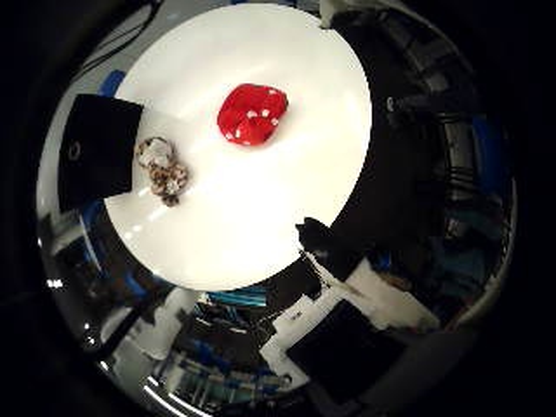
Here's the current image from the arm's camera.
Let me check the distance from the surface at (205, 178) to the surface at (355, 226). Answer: It comes to 110.4 cm.
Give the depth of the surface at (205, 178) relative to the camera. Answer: Roughly 24.7 cm.
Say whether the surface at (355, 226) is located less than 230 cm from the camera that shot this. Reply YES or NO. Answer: YES
